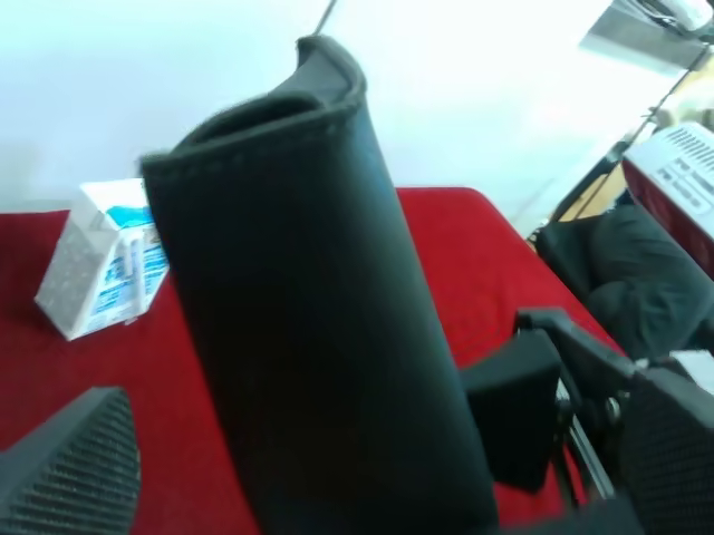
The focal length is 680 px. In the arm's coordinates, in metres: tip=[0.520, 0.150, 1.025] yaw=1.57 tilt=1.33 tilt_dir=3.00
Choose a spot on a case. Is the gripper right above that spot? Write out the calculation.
Case: at (314, 324)
Where the gripper would land: below the picture
Error right in the picture ≈ -0.020 m
Error up in the picture ≈ 0.004 m
Picture right, in the arm's axes = (cos(yaw), sin(yaw)) = (cos(1.57), sin(1.57)) = (0.001, 1.000)
Picture up, in the arm's axes = (-sin(yaw), cos(yaw)) = (-1.000, 0.001)
Move = error right · picture right + error up · picture up = -0.020 · (0.001, 1.000) + 0.004 · (-1.000, 0.001) = (-0.004, -0.020) m
New position = tip + move = (0.520, 0.150) + (-0.004, -0.020) = (0.516, 0.130) m
Distance to move = √((-0.004)² + (-0.020)²) = 0.02040 m
Lined up (within 0.02 m)? 0.02040 ≥ 0.02, so no
